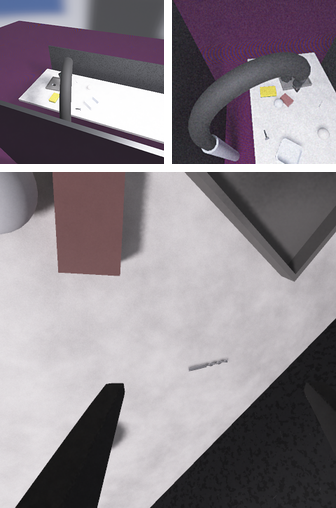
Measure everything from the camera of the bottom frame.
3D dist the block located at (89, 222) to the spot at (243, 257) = 16.1 cm
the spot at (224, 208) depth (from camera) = 22.8 cm
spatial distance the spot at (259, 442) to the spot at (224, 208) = 42.5 cm
